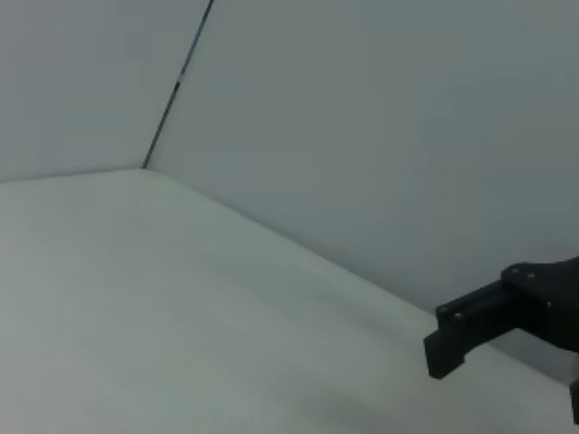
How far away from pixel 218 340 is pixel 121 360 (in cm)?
9.2

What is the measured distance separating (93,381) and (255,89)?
0.44 meters

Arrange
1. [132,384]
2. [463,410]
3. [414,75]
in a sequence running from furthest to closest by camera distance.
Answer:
[414,75] > [463,410] > [132,384]

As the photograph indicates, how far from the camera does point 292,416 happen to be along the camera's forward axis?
0.60m

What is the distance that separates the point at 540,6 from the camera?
2.817 ft

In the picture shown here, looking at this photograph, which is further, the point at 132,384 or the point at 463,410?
the point at 463,410

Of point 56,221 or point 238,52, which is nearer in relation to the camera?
point 56,221

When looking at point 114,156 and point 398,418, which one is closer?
point 398,418

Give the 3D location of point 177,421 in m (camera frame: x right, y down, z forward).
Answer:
(-0.053, 0.098, 0.534)

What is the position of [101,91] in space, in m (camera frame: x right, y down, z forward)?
(-0.138, -0.093, 0.825)

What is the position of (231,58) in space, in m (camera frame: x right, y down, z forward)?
(-0.048, -0.132, 0.939)

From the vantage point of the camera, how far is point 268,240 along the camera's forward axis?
2.941 ft

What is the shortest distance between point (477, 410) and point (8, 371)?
1.088ft

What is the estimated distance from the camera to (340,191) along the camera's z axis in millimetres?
921

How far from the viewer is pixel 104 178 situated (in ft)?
2.86

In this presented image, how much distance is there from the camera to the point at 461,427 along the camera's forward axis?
686 mm

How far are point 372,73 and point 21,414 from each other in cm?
50.2

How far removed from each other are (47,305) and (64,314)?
11 mm

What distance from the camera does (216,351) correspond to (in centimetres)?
63.6

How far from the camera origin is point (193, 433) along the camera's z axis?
53.2 cm

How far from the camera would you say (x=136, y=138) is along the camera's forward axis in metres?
0.91

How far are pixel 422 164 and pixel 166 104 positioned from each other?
215 mm

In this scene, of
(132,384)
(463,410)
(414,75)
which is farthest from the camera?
(414,75)
